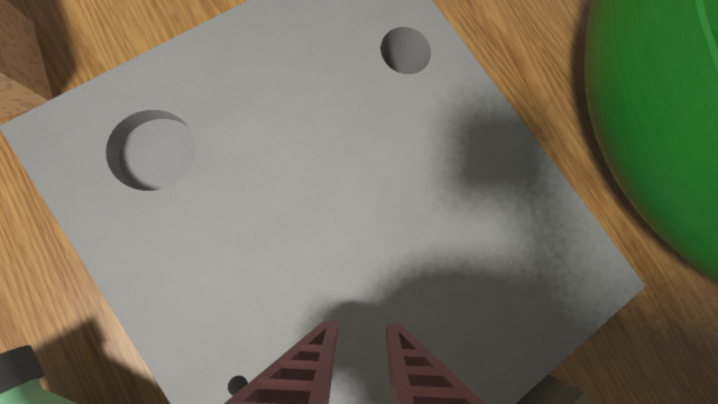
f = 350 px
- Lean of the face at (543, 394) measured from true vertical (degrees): 0 deg
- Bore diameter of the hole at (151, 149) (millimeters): 35 mm
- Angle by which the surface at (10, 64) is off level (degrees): 90 deg
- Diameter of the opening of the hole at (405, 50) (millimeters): 24 mm
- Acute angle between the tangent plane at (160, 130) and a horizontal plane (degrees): 0 deg
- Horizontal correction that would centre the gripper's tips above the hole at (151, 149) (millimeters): 109 mm
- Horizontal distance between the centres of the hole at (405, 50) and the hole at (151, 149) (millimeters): 121 mm
